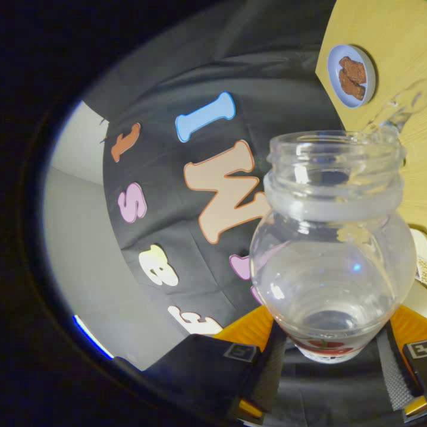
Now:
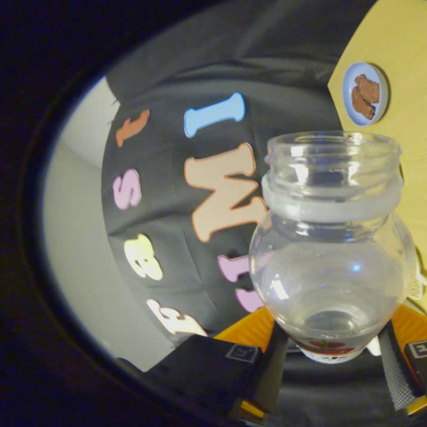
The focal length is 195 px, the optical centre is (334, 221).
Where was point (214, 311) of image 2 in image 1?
[232, 311]
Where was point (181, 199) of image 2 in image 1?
[186, 204]
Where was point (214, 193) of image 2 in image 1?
[217, 194]
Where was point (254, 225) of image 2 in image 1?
[258, 222]
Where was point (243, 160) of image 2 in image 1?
[241, 158]
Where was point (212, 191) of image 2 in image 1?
[215, 193]
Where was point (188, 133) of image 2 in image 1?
[182, 139]
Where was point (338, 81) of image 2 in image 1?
[323, 66]
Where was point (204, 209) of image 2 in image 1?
[209, 211]
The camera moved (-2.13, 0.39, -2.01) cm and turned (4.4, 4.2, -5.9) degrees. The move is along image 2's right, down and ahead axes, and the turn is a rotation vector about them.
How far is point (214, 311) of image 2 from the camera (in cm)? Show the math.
Match in image 1: (232, 311)
Lens distortion: too large to triangulate
Estimated depth ≈ 65.8 cm
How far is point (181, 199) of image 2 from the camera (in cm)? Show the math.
Match in image 1: (186, 204)
Lens distortion: too large to triangulate
Estimated depth ≈ 58.4 cm
